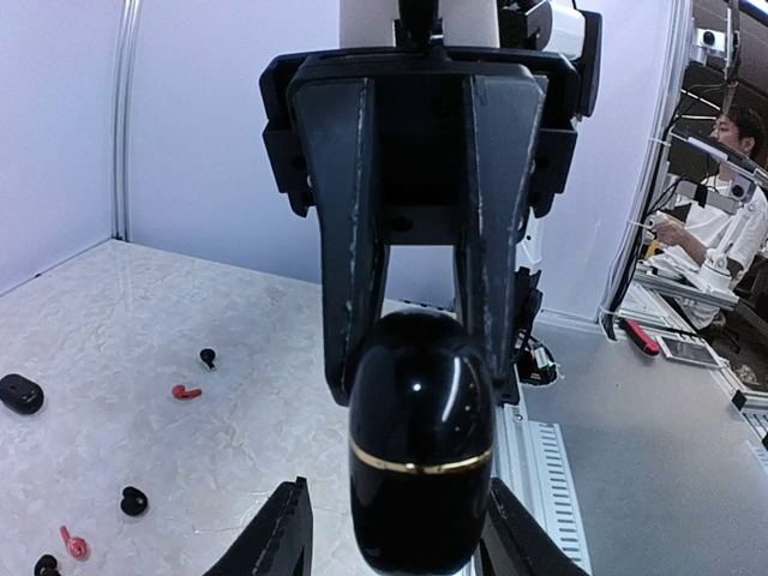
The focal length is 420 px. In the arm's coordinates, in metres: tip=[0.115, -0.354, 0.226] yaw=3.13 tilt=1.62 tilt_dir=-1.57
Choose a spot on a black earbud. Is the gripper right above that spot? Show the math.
Black earbud: pixel (207, 354)
Spot straight below the gripper: (390, 498)
Offset right in the image ≈ -0.186 m
Offset up in the image ≈ 0.334 m
Image right, in the arm's axes = (cos(yaw), sin(yaw)) = (cos(3.13), sin(3.13)) = (-1.000, 0.012)
Image up, in the arm's axes = (-sin(yaw), cos(yaw)) = (-0.012, -1.000)
Move = offset right * image right + offset up * image up = -0.186 * (-1.000, 0.012) + 0.334 * (-0.012, -1.000) = (0.182, -0.336) m
Goal = tip + move = (0.115, -0.354) + (0.182, -0.336) = (0.297, -0.690) m
Length of the move = sqrt(0.182^2 + (-0.336)^2) = 0.382 m
Lined up (within 0.02 m)? 0.382 >= 0.02, so no
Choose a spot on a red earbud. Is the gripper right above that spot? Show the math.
Red earbud: pixel (180, 393)
Spot straight below the gripper: (390, 498)
Offset right in the image ≈ -0.191 m
Offset up in the image ≈ 0.262 m
Image right, in the arm's axes = (cos(yaw), sin(yaw)) = (cos(3.13), sin(3.13)) = (-1.000, 0.012)
Image up, in the arm's axes = (-sin(yaw), cos(yaw)) = (-0.012, -1.000)
Move = offset right * image right + offset up * image up = -0.191 * (-1.000, 0.012) + 0.262 * (-0.012, -1.000) = (0.188, -0.264) m
Goal = tip + move = (0.115, -0.354) + (0.188, -0.264) = (0.303, -0.618) m
Length of the move = sqrt(0.188^2 + (-0.264)^2) = 0.324 m
Lined up (within 0.02 m)? 0.324 >= 0.02, so no
